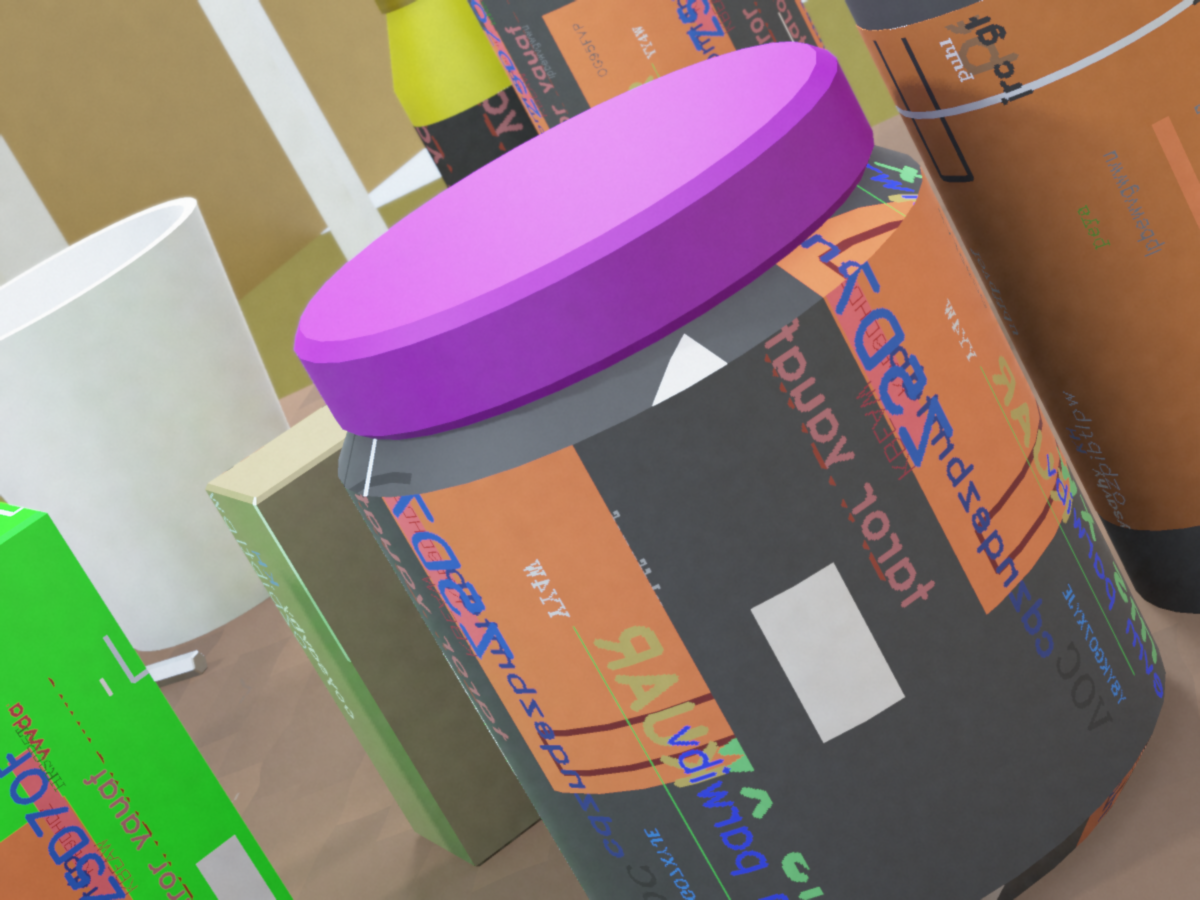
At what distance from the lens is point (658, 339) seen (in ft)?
1.017

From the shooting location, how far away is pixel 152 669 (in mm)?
594

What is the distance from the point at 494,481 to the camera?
1.032 feet

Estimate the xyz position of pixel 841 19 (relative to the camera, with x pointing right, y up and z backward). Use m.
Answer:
(0.444, 0.791, -4.758)

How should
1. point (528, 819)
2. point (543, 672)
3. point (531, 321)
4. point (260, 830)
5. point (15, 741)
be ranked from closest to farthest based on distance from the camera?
1. point (531, 321)
2. point (543, 672)
3. point (15, 741)
4. point (528, 819)
5. point (260, 830)

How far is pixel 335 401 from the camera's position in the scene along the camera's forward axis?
1.093 feet

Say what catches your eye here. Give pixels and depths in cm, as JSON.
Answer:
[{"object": "jar", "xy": [738, 504], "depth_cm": 31.2}]

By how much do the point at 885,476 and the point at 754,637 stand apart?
25 millimetres

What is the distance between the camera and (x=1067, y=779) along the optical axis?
13.10 inches

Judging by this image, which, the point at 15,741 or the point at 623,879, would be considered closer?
the point at 623,879

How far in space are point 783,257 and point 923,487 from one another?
3.4 cm

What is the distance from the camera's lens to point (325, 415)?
1.411 feet

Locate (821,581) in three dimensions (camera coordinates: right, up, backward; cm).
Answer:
(2.7, -1.6, -31.6)

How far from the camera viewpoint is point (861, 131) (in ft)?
1.087

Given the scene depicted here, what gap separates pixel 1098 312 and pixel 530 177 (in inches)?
3.21

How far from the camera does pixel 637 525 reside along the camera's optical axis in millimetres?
312

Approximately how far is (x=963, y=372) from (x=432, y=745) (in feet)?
0.433

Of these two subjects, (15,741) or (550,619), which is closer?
(550,619)
